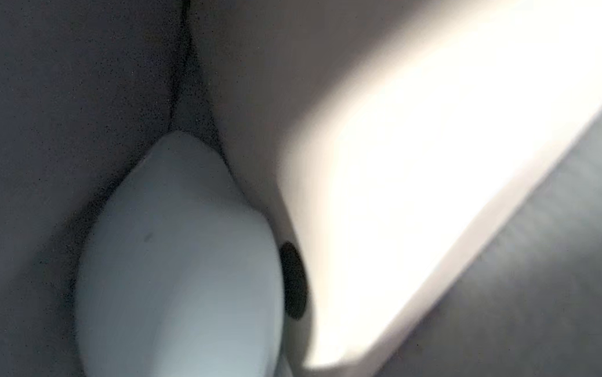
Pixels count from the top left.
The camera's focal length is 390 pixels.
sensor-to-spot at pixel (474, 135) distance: 2 inches
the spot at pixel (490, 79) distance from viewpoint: 2 inches
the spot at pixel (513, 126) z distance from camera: 2 inches
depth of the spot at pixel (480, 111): 2 inches
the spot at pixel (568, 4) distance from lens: 2 inches
